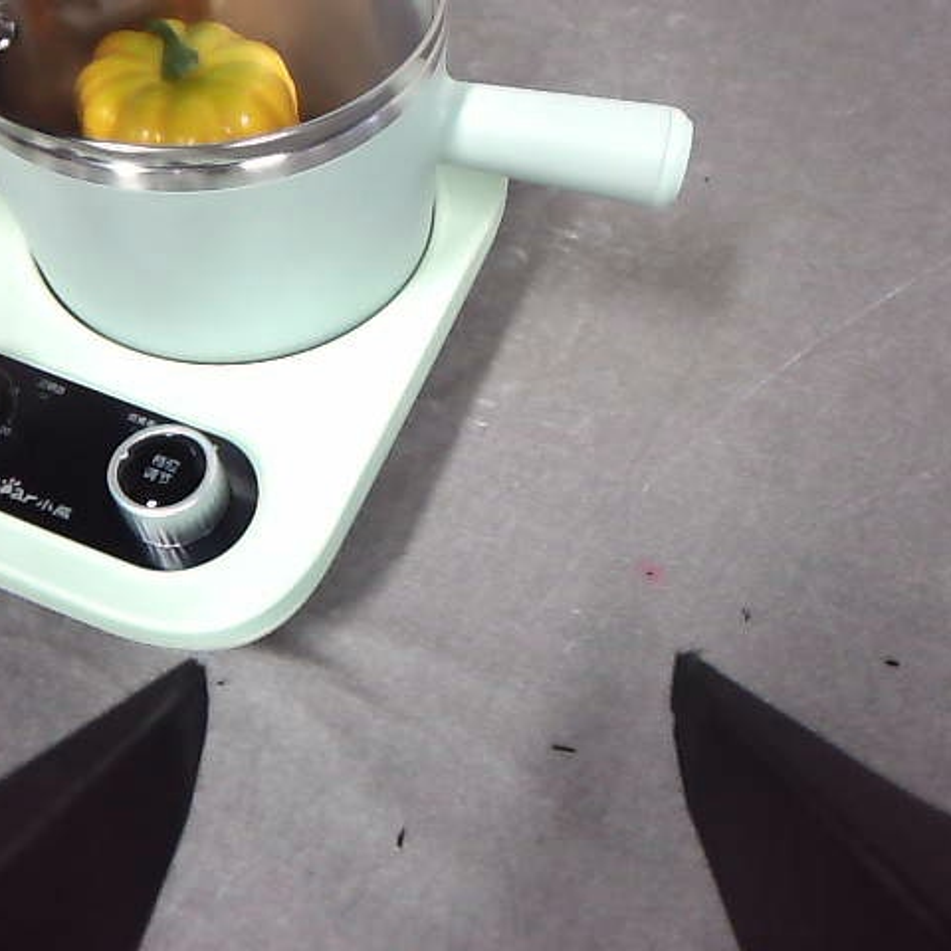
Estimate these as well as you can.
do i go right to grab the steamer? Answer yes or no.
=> no
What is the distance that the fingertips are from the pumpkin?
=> ~265 mm
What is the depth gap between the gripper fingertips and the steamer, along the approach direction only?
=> ~168 mm
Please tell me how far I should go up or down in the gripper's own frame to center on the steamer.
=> up: 41 mm
